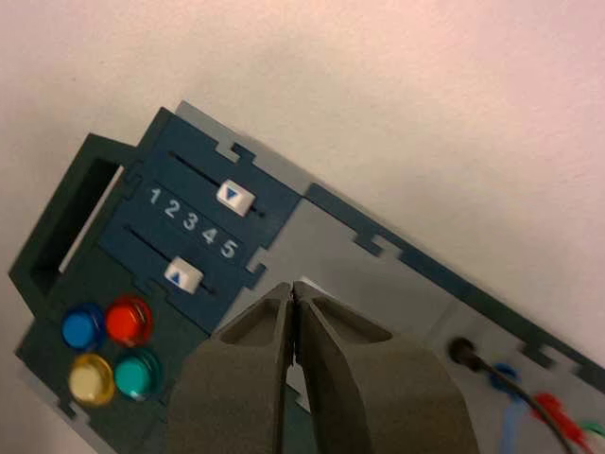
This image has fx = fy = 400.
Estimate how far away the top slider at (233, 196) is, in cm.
22.9
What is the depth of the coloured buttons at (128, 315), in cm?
24.3
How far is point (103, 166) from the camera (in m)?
0.276
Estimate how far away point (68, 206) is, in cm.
27.3
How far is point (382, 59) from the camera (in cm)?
31.1
